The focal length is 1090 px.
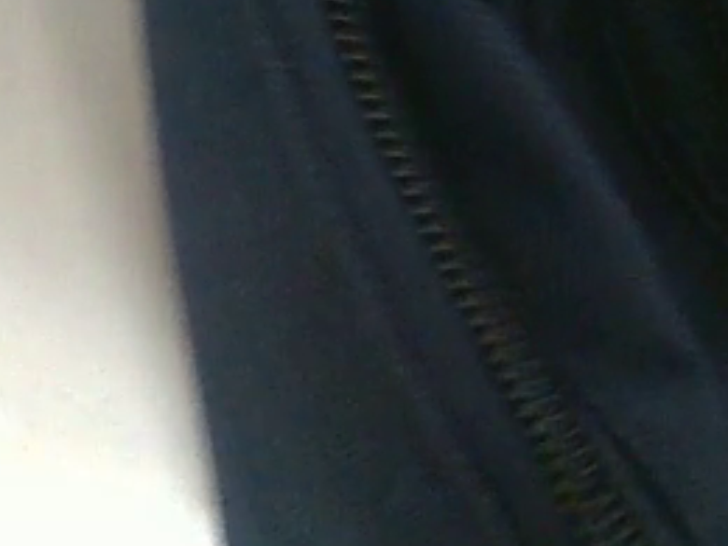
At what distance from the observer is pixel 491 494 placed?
0.120 m

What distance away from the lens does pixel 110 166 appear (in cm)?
11.7

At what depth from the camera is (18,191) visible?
114mm

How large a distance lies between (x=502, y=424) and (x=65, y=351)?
0.048 metres

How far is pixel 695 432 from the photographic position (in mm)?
128

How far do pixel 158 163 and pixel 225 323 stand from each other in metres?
0.019

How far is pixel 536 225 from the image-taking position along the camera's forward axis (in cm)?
12.0

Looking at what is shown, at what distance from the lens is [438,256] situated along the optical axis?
0.382ft

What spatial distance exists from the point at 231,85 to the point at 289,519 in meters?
0.049

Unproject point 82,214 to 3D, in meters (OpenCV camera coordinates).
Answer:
(-0.030, -0.006, 0.117)

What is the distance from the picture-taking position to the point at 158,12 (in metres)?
0.110

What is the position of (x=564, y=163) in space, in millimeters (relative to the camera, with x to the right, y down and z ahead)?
(22, -12, 118)

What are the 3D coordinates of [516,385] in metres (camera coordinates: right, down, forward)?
(0.017, 0.012, 0.118)

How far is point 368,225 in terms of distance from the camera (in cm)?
11.3

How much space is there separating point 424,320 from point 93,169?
3.8 cm

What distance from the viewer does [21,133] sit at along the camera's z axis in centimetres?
11.3

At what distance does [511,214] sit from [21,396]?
0.184ft
